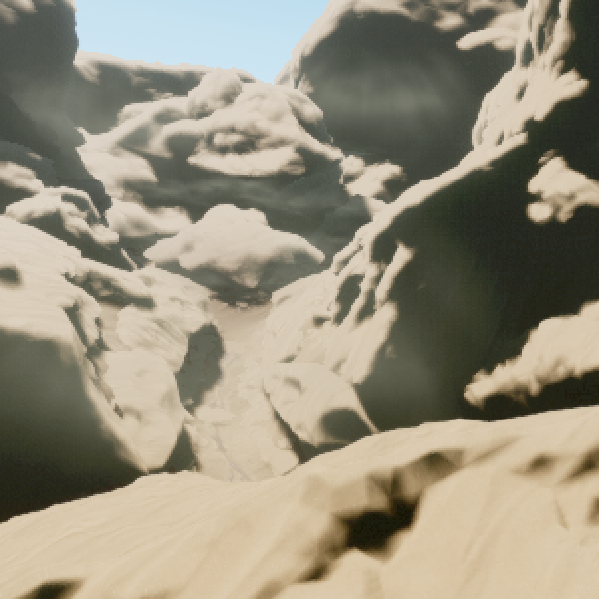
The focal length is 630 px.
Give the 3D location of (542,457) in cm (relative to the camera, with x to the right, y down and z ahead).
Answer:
(369, 239, 915)

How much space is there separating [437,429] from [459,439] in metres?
2.28

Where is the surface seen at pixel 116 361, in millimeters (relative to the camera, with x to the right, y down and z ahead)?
(-10858, 3867, 40207)

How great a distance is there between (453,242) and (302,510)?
28968 mm

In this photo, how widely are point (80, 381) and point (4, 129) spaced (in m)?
49.4

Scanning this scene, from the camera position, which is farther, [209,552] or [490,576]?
[209,552]

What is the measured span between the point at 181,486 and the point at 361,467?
9851 millimetres

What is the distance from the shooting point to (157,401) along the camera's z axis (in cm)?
3865

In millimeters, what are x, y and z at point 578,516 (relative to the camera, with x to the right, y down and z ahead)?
(3905, 3035, 8374)

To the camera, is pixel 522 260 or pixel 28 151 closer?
pixel 522 260

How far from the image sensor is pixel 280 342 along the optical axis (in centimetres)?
4899

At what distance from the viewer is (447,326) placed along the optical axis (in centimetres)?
3455

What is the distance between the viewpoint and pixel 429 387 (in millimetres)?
34819

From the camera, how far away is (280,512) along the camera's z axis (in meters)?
8.86

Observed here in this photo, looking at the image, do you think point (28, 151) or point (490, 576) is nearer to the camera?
point (490, 576)

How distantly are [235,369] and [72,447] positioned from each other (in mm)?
21228

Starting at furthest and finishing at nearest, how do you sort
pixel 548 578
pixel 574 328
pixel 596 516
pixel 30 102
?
pixel 30 102, pixel 574 328, pixel 596 516, pixel 548 578

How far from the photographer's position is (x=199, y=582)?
28.4 feet

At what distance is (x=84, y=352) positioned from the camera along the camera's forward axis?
3679 cm

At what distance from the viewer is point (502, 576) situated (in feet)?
24.9

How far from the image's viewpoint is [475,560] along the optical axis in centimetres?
798

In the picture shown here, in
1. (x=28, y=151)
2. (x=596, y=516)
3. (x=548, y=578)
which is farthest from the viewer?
(x=28, y=151)

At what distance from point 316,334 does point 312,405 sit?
9767 mm
